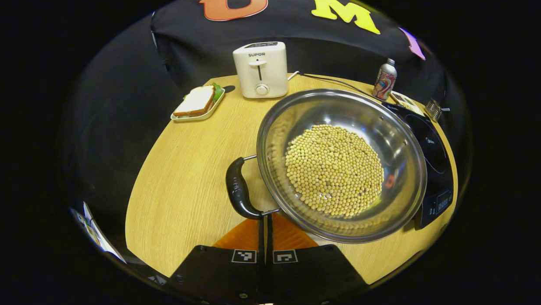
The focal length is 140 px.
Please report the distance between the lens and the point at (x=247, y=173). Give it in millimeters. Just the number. 211
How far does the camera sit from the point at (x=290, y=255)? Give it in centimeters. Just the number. 6.6
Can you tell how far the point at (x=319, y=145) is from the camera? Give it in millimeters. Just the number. 224
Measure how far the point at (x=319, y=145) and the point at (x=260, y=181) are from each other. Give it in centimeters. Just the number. 11.7
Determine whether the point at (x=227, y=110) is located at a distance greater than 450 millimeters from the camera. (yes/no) no
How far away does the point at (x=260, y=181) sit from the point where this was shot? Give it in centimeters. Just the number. 20.2
